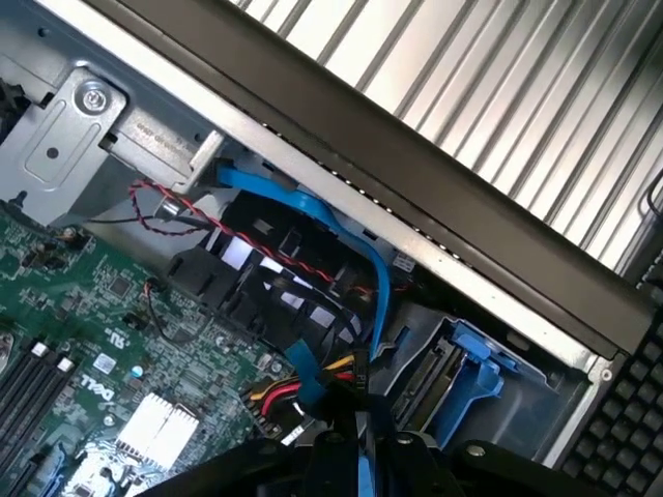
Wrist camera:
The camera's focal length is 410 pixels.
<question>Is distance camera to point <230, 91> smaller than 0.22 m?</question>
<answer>Yes</answer>
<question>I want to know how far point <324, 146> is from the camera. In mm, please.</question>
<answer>166 mm</answer>
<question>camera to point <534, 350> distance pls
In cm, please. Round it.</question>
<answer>18 cm</answer>
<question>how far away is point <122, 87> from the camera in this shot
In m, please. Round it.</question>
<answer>0.23 m</answer>
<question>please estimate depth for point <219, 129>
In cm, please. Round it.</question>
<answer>17 cm</answer>
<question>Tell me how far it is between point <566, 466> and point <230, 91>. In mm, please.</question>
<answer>361 mm</answer>
